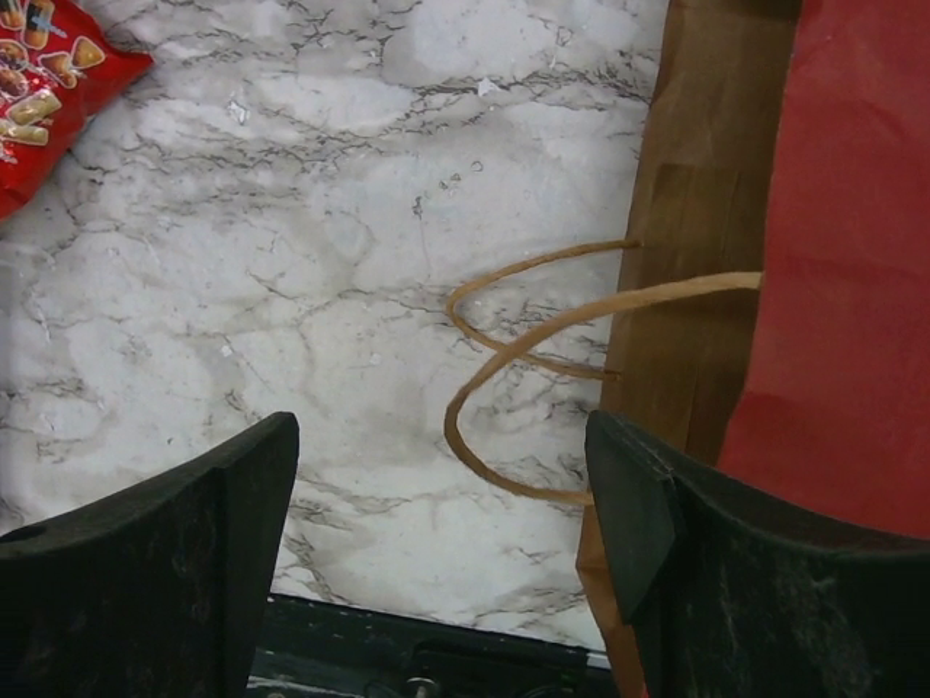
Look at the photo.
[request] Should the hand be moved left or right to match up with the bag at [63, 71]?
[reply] left
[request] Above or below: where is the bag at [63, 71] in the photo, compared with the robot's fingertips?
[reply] above
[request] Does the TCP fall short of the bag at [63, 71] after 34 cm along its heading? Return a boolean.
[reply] false
